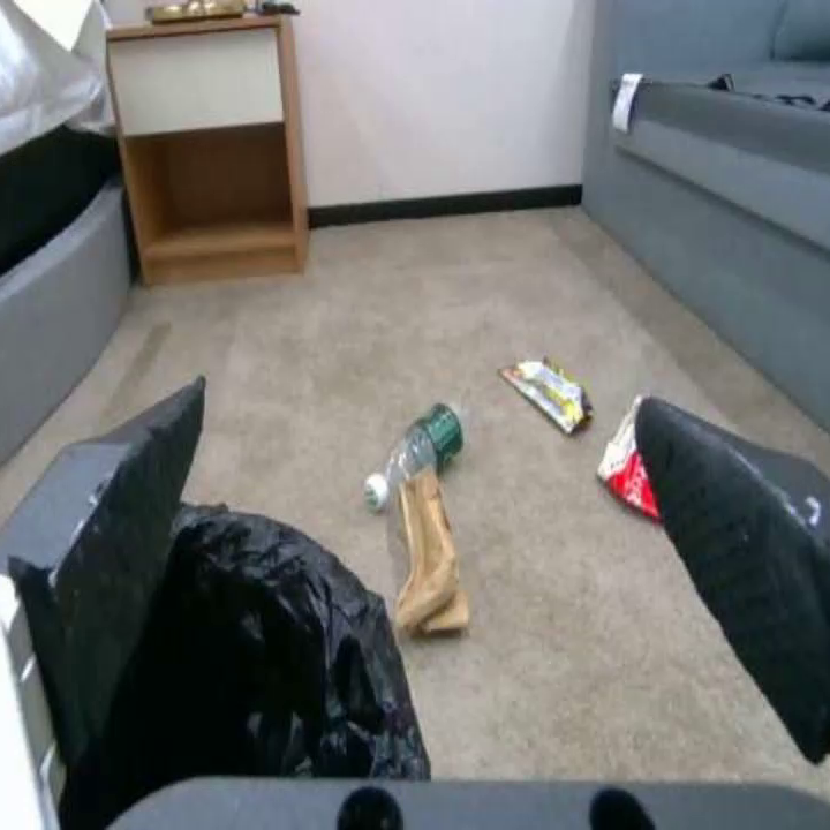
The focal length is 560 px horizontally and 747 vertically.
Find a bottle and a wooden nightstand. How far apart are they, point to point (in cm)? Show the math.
Bottle: at (431, 442), depth ≈ 74.7 cm
Wooden nightstand: at (204, 93), depth ≈ 125.6 cm
Offset across the image ≈ 72.6 cm
Depth offset = 125.6 - 74.7 = 50.9 cm
Total distance = √(offset across the image² + depth offset²) = √(72.6² + 50.9²) = 88.7 cm
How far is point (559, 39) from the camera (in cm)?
155.8
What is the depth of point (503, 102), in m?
1.606
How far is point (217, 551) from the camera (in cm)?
26.0
